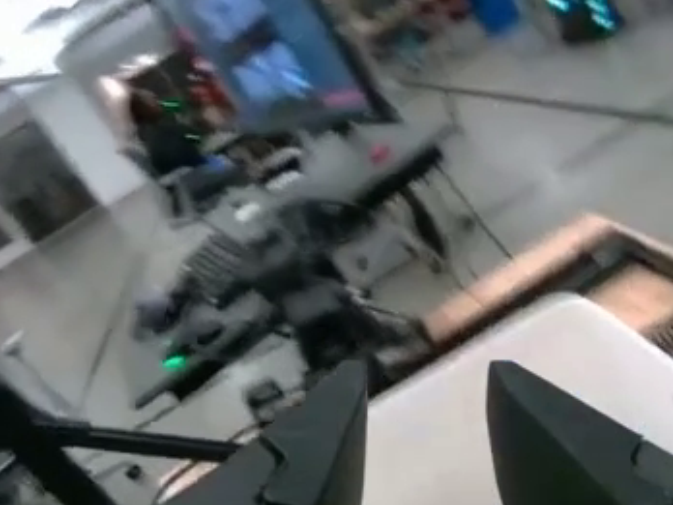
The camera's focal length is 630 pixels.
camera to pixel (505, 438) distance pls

0.090 metres

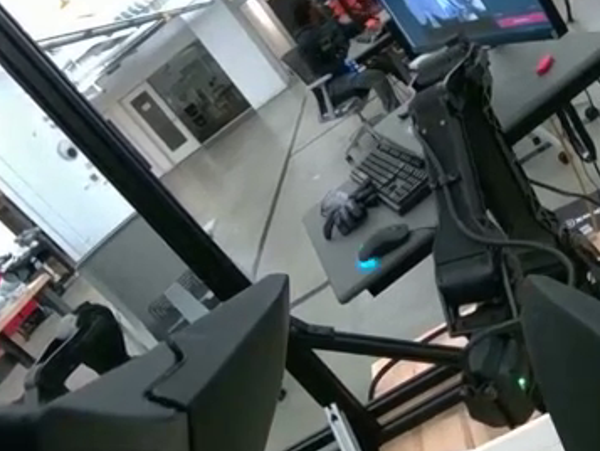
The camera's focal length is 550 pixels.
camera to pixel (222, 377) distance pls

0.072 metres

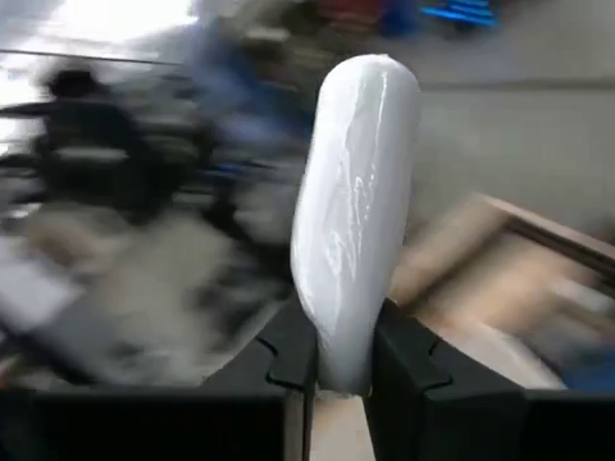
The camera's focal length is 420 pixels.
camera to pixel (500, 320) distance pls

0.640 metres

